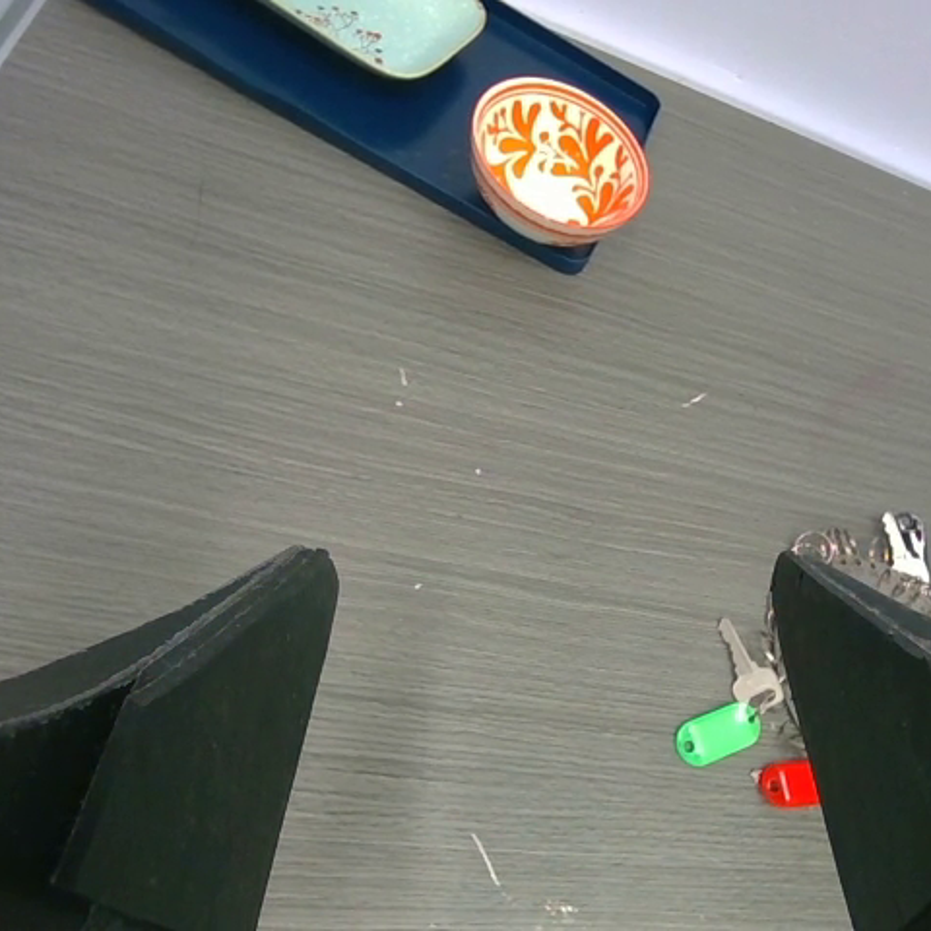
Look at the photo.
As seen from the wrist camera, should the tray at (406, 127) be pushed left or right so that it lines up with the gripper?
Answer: right
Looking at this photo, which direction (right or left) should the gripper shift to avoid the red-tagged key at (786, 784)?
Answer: left
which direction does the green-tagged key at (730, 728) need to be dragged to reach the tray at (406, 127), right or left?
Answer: left
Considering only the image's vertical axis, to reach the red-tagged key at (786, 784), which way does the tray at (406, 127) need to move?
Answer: down
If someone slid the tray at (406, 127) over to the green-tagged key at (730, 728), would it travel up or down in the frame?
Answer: down
